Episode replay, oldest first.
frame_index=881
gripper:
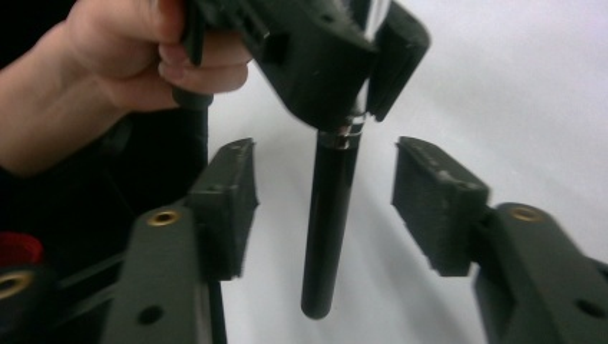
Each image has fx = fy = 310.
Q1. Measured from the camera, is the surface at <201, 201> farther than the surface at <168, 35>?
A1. No

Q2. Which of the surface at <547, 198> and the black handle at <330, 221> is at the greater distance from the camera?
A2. It's the surface at <547, 198>.

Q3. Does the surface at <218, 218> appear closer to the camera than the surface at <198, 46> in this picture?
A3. Yes

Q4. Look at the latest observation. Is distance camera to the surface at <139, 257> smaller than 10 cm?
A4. Yes

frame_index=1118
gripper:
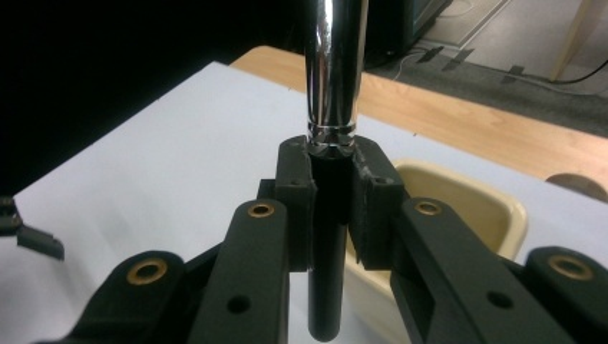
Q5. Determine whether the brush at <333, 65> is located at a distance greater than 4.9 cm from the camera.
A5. Yes

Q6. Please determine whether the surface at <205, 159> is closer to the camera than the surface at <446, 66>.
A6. Yes

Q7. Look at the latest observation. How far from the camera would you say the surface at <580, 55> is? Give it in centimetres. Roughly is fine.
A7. Estimated at 134 cm.

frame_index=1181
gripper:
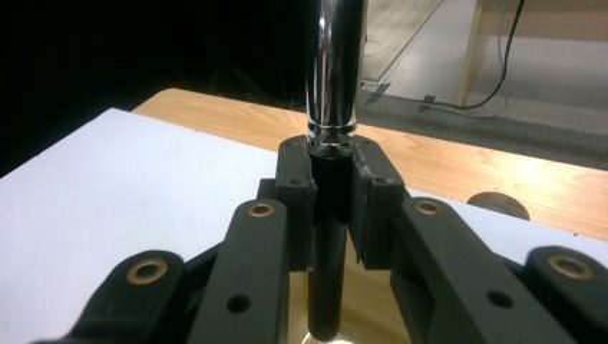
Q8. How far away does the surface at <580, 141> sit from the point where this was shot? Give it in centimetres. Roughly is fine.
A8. About 118 cm from the camera.

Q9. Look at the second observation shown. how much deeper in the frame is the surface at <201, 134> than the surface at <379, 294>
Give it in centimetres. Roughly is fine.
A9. It's 28 cm deeper.

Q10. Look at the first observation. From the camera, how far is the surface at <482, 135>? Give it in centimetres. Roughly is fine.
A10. Approximately 18 cm.

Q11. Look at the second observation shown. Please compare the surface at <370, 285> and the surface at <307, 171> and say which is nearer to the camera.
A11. The surface at <307, 171>.

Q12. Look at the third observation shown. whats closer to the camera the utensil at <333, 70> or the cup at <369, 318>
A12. The nearer one is the utensil.

